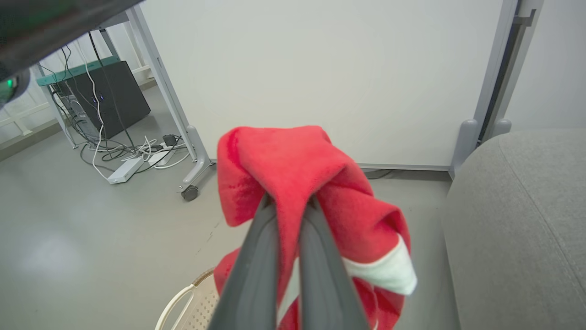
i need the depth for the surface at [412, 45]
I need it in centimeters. About 54.5 cm.
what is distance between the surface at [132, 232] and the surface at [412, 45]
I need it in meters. About 1.077 m.
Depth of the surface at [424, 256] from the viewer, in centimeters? About 56.4 cm.
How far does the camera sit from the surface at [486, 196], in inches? About 12.8 in.
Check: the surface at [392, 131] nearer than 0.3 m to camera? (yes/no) No.
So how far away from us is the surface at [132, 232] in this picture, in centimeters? About 81.0 cm.
